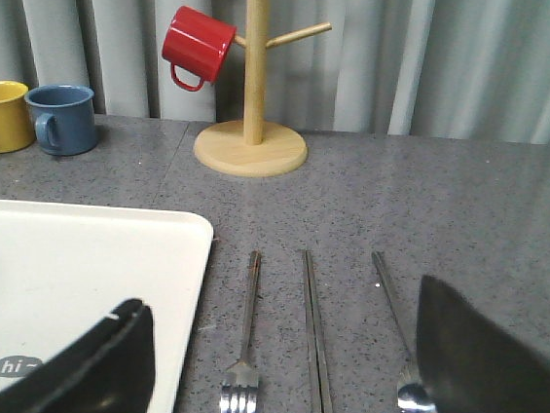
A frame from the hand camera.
Measure the straight-line distance from the spoon at (418, 405) to pixel (44, 160). In centimetres, please. Tell me briefly.
Straight line: 48.3 cm.
Can the camera see the tray right now?
yes
Where in the image do you see the fork, and how far from the camera (in centimetres)?
(244, 364), 34.6 cm
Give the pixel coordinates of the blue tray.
I can't answer that: there isn't a blue tray in the photo.
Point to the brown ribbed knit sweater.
I'd need a view that shows the brown ribbed knit sweater, and this one doesn't.
